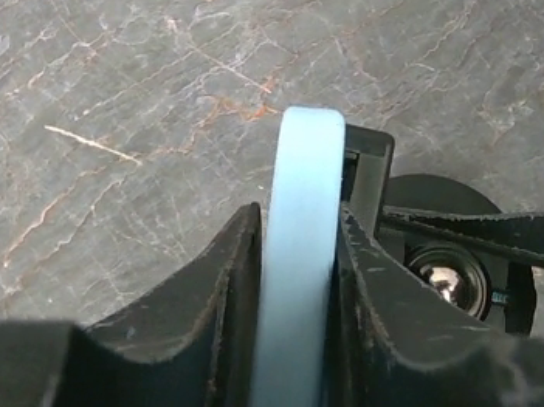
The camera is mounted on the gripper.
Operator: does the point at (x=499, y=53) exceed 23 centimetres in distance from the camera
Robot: yes
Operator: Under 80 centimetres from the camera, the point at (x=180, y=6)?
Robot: yes
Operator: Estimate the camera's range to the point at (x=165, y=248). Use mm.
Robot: about 361 millimetres
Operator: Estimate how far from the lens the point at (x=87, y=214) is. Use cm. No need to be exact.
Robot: about 37 centimetres
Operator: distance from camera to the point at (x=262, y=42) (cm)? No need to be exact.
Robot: about 36 centimetres
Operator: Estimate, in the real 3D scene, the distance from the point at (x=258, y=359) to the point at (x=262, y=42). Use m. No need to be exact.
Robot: about 0.29 metres
